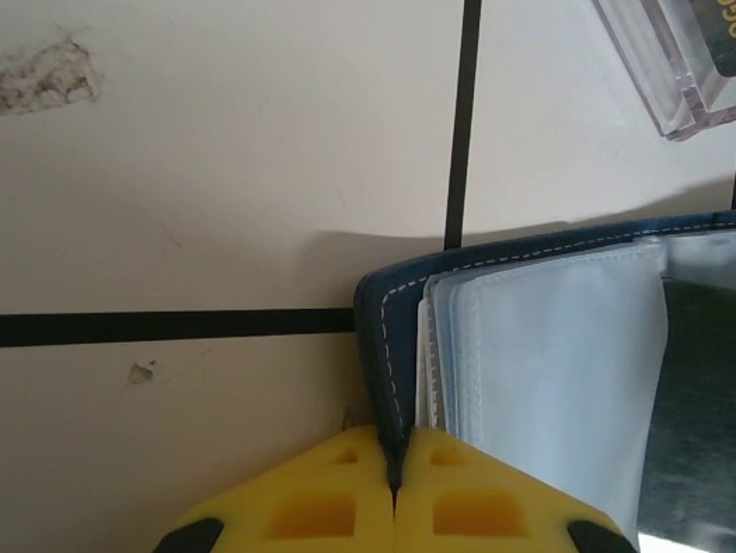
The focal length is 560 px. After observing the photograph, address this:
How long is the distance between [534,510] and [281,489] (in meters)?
0.032

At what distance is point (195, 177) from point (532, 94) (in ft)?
0.218

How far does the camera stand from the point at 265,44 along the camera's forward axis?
0.078m

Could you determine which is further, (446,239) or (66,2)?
(446,239)

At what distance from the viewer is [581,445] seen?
10.9 centimetres

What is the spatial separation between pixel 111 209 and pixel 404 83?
4.9 cm

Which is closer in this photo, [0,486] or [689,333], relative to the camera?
[0,486]

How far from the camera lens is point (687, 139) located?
0.133 m

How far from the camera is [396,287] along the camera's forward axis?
0.279ft

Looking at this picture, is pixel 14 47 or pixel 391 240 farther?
pixel 391 240

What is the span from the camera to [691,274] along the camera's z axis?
12.3cm

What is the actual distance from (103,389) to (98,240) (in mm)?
19

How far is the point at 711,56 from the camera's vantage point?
0.121 metres

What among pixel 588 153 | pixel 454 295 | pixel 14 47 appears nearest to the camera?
pixel 14 47

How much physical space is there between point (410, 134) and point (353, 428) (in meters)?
0.050

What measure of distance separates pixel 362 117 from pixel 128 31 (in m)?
0.035

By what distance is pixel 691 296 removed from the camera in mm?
120

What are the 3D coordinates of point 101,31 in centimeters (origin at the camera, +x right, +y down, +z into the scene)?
(-3.3, -3.0, 6.8)

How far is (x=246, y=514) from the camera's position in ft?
0.221

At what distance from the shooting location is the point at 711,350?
0.393 ft

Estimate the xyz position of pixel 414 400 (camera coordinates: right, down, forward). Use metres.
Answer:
(0.007, 0.020, 0.089)

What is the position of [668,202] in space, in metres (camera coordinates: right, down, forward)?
(0.074, -0.018, 0.132)

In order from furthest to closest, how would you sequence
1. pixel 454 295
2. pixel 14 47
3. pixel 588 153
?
pixel 588 153 → pixel 454 295 → pixel 14 47
